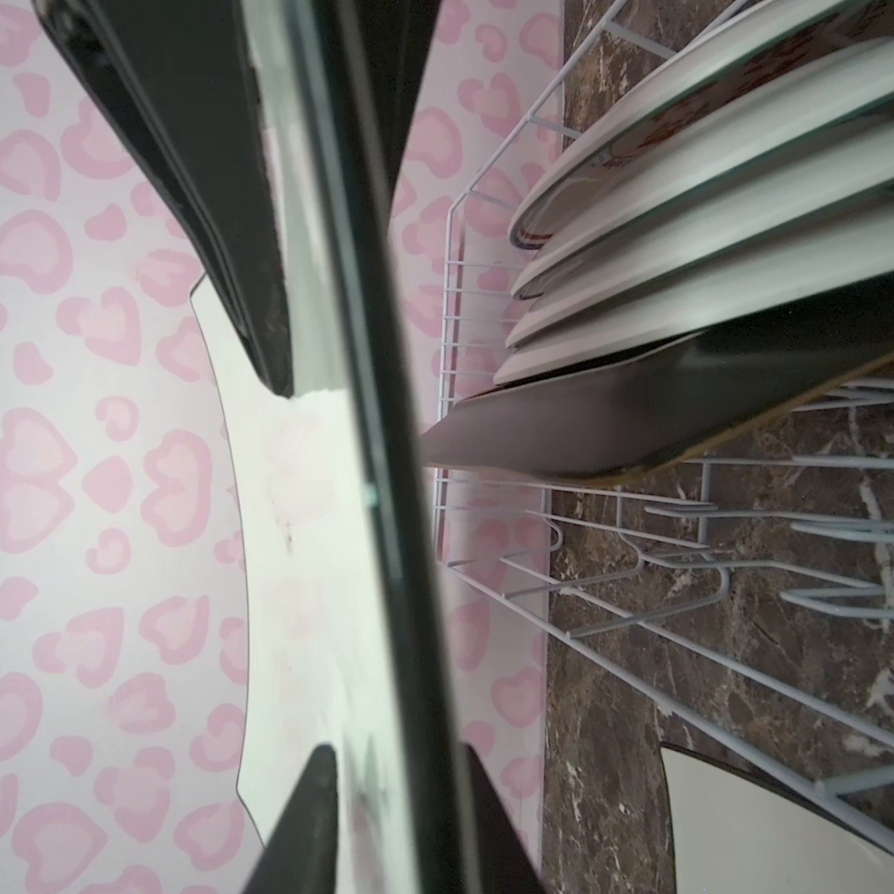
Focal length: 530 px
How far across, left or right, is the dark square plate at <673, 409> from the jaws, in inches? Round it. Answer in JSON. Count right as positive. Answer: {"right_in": 3}
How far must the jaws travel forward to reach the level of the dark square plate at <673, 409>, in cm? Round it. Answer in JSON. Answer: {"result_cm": 6}
